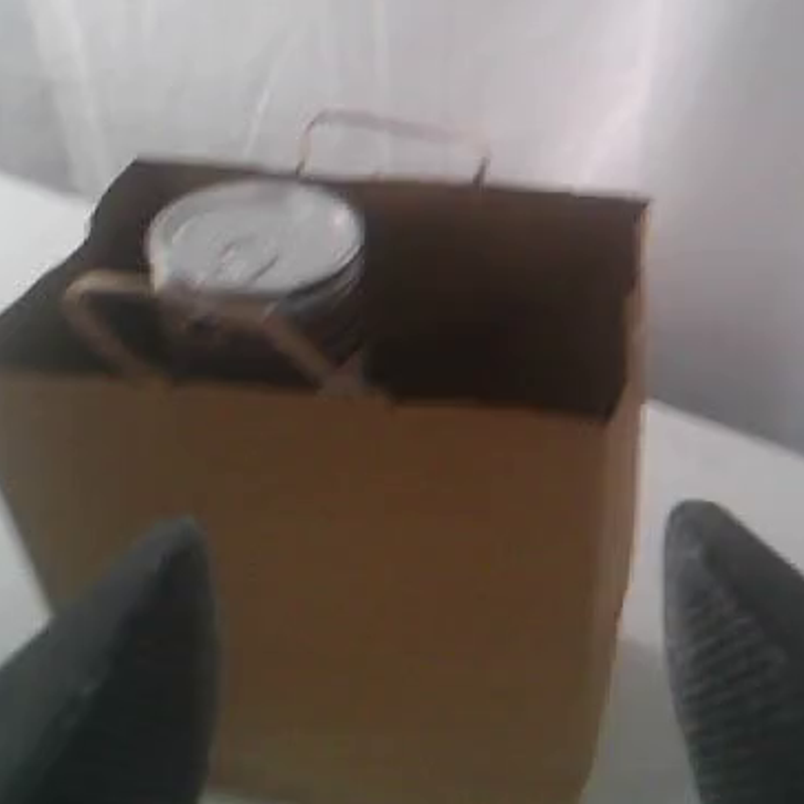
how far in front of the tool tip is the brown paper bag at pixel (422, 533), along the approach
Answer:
about 195 millimeters
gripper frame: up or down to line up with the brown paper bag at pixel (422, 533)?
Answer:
down
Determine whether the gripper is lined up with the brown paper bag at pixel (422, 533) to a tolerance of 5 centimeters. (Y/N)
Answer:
N
